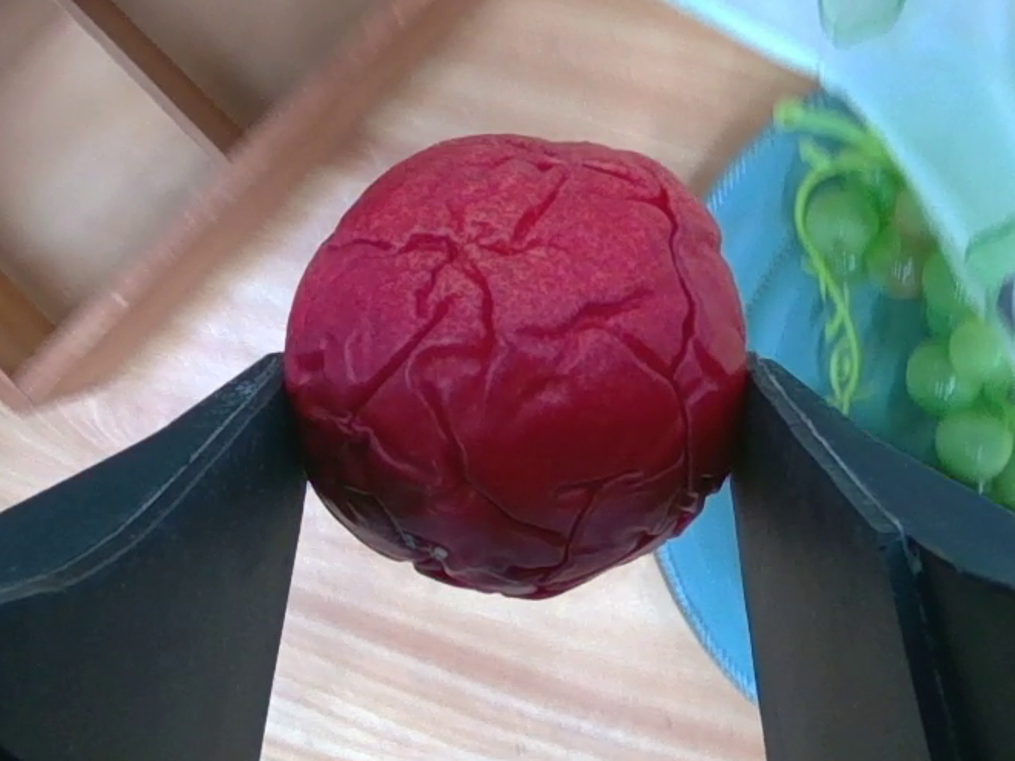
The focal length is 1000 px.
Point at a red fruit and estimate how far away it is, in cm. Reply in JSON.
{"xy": [513, 361], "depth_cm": 11.3}
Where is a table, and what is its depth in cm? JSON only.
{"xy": [464, 732], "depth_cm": 30.6}
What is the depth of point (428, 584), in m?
0.305
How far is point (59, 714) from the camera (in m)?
0.070
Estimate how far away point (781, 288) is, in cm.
28.6
